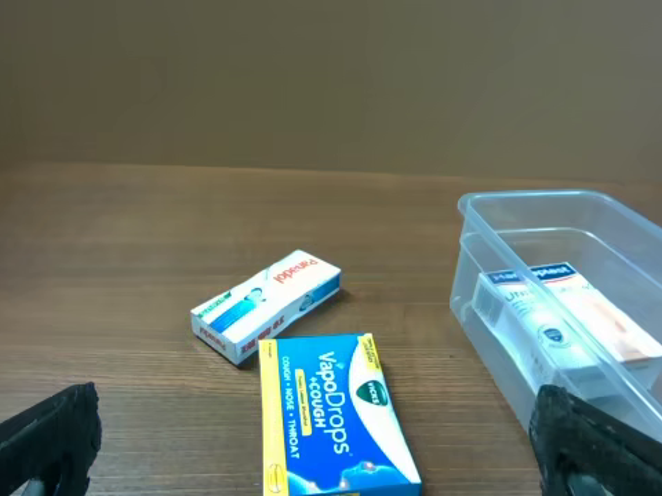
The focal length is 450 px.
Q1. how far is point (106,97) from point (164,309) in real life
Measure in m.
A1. 0.340

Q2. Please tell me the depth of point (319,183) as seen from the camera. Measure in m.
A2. 0.584

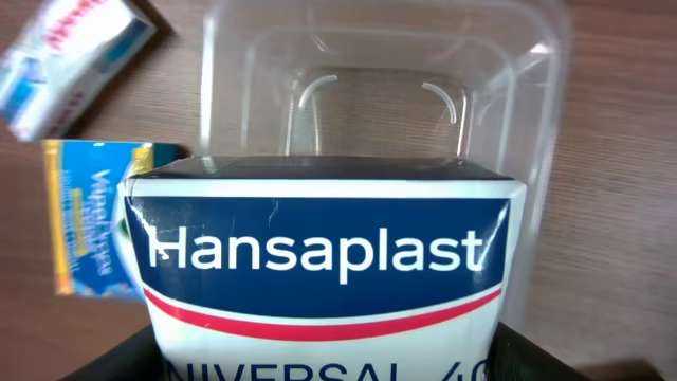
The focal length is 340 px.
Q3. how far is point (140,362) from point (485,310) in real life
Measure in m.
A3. 0.065

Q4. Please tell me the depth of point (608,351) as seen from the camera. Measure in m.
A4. 0.223

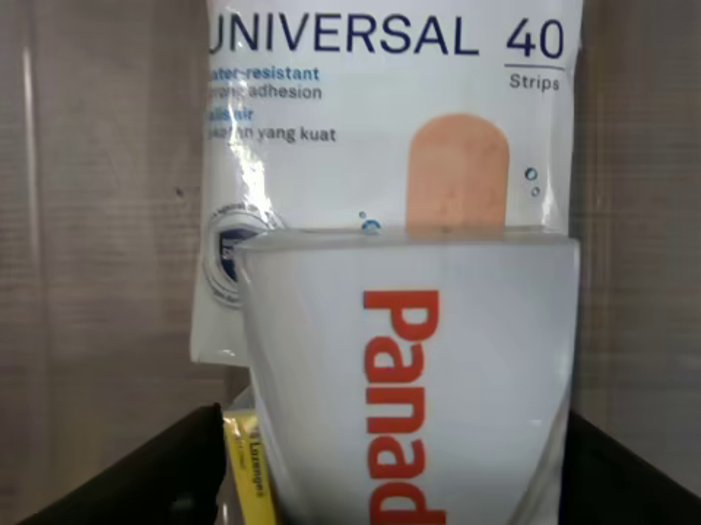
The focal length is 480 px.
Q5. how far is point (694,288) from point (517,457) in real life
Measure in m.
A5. 0.096

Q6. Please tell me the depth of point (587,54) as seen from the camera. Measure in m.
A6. 0.130

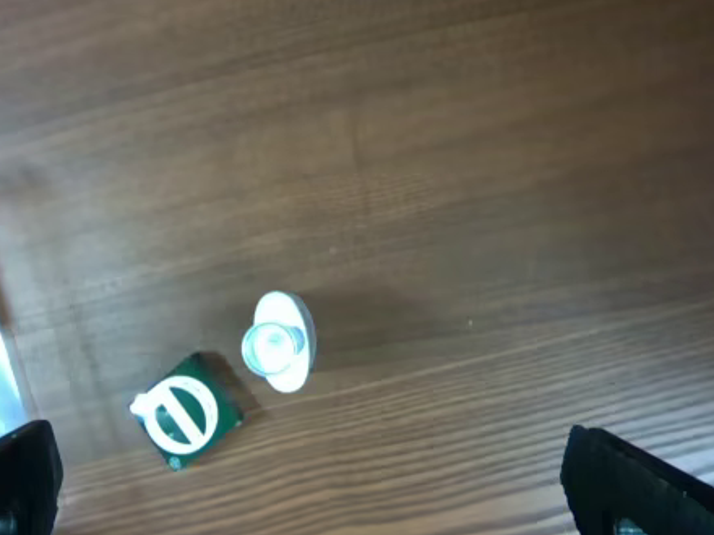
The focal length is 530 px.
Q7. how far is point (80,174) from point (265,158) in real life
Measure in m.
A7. 0.154

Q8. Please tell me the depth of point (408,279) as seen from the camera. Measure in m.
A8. 0.415

